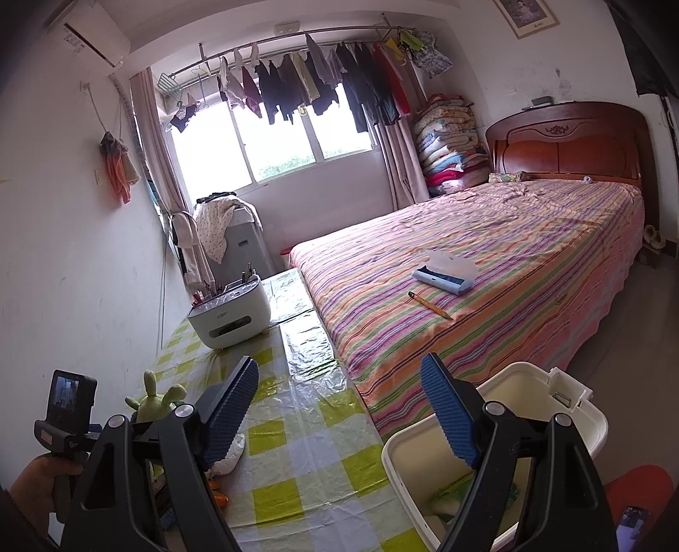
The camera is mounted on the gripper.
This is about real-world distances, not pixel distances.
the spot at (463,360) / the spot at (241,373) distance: 40.0 cm
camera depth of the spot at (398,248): 86.4 cm
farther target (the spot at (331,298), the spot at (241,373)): the spot at (331,298)
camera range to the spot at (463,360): 40.1 cm
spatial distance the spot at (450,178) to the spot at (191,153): 277.0 cm
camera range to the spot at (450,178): 231.4 cm
